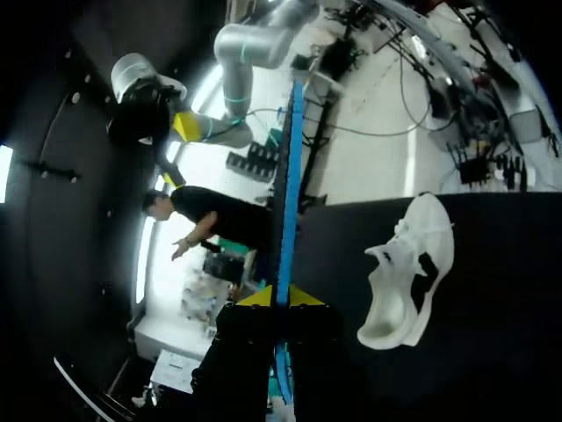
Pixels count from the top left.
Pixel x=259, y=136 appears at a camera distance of 2.99 m.
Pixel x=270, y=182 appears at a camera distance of 2.98 m.
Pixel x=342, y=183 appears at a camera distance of 2.21 m.
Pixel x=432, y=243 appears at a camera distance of 0.22 m.
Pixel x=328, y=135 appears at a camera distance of 3.10 m.
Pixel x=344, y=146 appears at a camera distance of 2.41 m.
